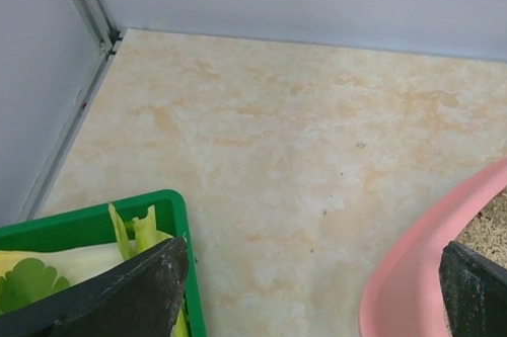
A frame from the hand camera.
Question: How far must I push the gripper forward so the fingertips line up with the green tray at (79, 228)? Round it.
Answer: 16 centimetres.

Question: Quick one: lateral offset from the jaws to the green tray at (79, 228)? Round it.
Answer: 22 centimetres to the left.

